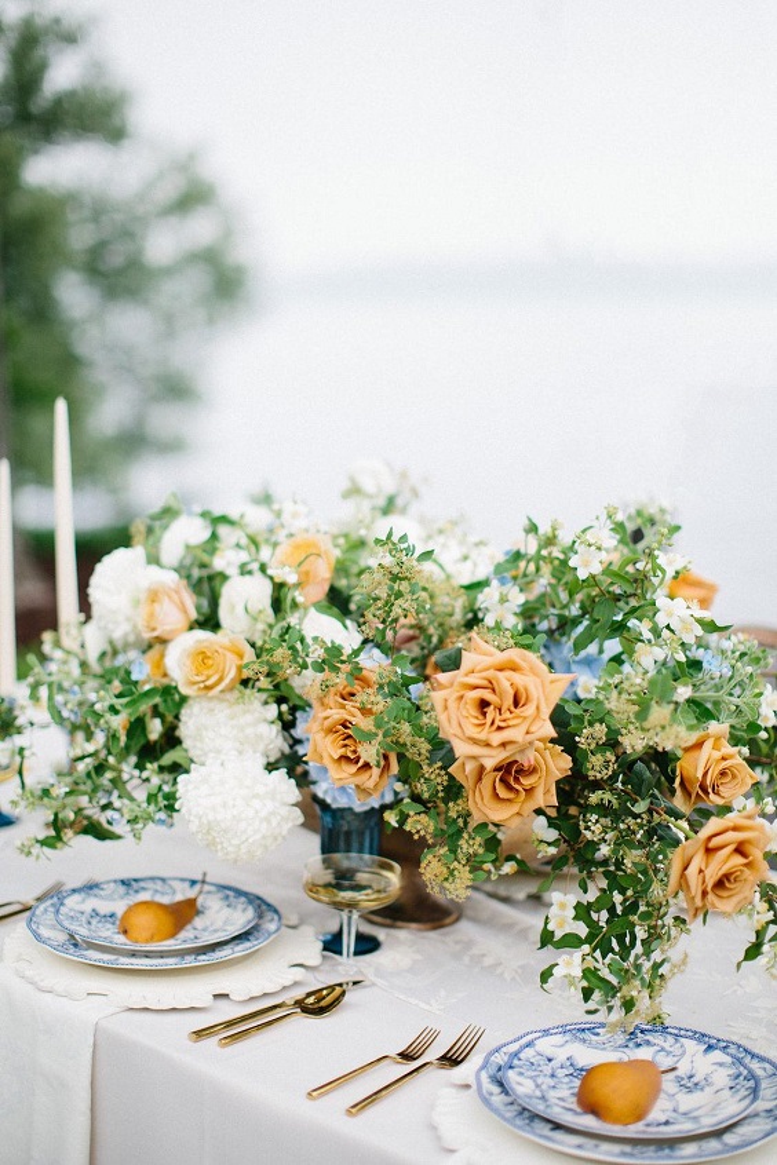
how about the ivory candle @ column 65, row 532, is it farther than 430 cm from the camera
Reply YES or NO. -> NO.
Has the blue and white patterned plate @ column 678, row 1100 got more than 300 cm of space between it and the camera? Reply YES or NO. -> NO.
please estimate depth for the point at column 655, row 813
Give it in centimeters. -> About 166 cm.
